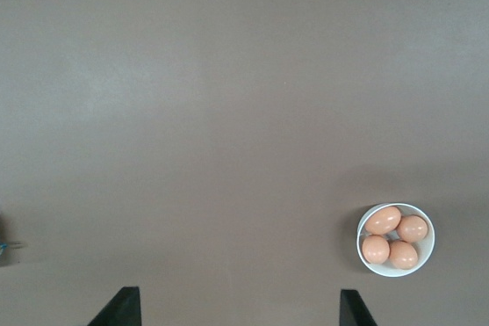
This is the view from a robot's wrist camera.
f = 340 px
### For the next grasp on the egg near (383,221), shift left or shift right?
Easy: right.

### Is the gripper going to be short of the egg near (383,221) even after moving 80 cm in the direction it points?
no

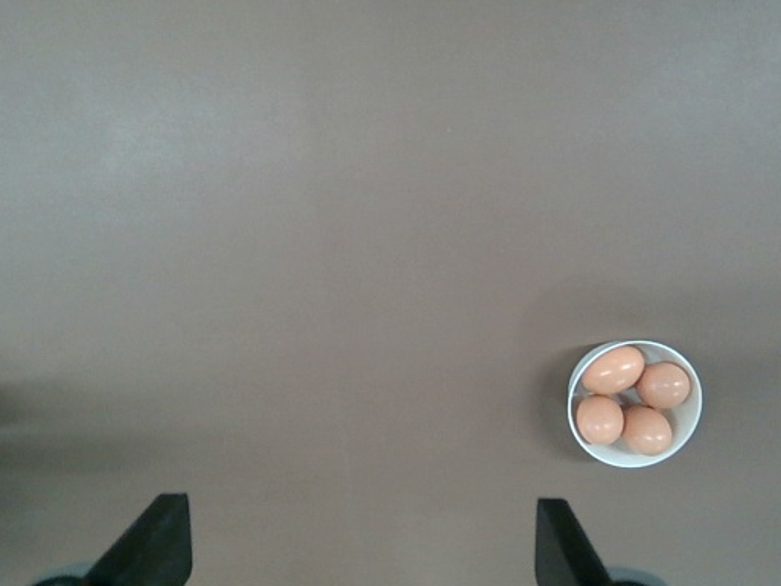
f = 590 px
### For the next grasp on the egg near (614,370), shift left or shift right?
Easy: right.

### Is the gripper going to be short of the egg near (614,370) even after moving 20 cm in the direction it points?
yes

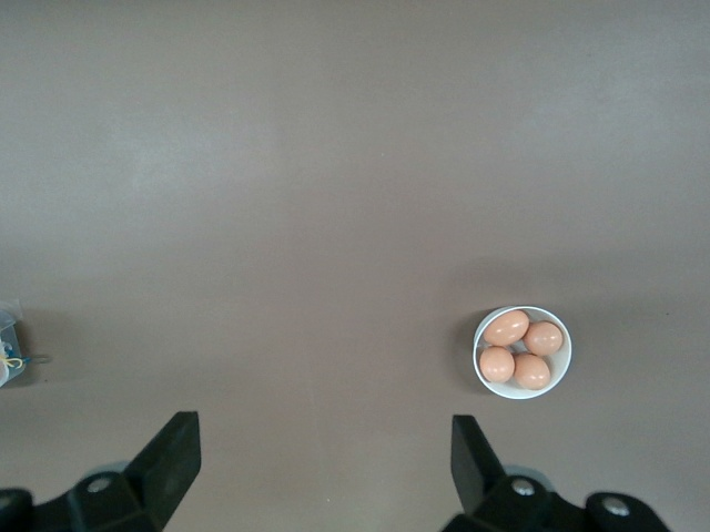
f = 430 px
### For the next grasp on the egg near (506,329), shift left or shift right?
Easy: right.

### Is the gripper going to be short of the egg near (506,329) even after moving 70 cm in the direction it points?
no

